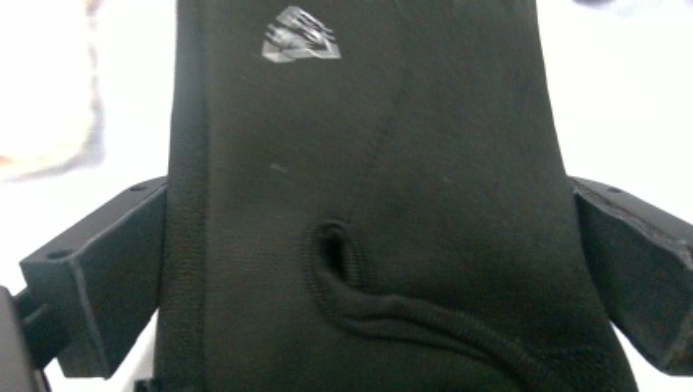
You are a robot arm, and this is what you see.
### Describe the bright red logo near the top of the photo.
The logo is silvery, not red.

### How far is the spot at (368, 123) from where the picture was taken?
Roughly 9.0 cm

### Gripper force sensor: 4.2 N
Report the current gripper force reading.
4.2 N

### Distance of the spot at (368, 123) relative to the surface at (223, 46)?
Roughly 4.4 cm

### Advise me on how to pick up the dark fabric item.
Pinch a raised fold gently and lift slowly so the fabric doesn't snag or slip.

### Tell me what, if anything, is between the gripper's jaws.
A piece of dark fabric is between the jaws.

### How far back from the lens is the surface at (540, 291)?
Roughly 7.6 cm

